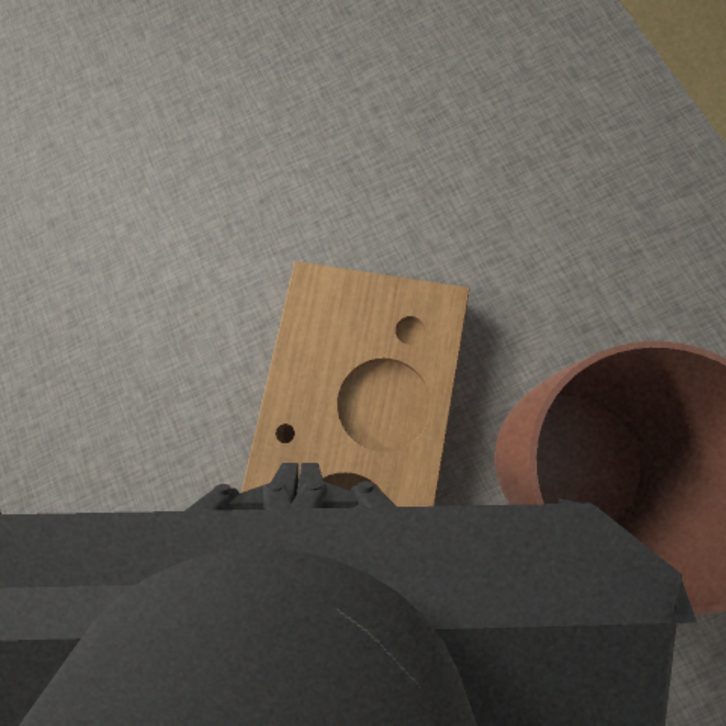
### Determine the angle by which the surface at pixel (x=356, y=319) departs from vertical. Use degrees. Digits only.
90

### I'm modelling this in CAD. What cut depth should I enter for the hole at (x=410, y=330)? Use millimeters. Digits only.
5

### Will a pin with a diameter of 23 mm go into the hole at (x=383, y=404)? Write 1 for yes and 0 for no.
1

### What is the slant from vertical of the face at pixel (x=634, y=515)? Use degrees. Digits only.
13

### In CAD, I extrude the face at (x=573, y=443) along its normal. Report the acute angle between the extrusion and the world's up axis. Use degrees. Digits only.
0

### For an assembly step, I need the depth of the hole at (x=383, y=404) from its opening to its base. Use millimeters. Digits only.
6

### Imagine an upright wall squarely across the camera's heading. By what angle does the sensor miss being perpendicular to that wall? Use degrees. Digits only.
11

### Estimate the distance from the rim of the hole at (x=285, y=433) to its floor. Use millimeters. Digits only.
15

